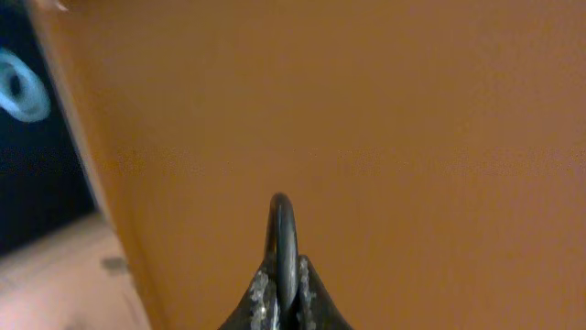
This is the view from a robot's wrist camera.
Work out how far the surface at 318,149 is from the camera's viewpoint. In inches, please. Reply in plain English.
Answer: From the lens, the surface at 318,149 is about 13.9 in away.
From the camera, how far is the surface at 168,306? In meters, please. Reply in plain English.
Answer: The z-distance from the camera to the surface at 168,306 is 0.588 m.
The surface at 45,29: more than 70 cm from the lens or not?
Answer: no
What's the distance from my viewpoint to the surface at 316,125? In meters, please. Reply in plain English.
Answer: The distance between the lens and the surface at 316,125 is 0.344 m.
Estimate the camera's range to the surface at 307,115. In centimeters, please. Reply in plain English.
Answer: In this image, the depth of the surface at 307,115 is roughly 34.6 cm.
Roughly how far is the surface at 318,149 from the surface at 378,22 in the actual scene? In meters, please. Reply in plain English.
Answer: The surface at 318,149 and the surface at 378,22 are 0.147 m apart.
